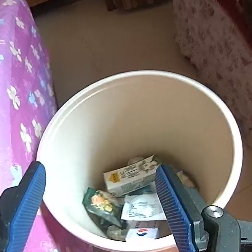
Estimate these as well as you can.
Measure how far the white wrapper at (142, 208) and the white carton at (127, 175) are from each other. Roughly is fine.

10 cm.

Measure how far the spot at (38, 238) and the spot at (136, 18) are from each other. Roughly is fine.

124 cm.

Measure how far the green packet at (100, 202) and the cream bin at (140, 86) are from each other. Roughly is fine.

21 cm.

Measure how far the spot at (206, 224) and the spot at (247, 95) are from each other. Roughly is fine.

56 cm.

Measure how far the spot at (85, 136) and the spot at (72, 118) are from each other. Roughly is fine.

6 cm.

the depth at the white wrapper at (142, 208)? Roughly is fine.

37 cm.

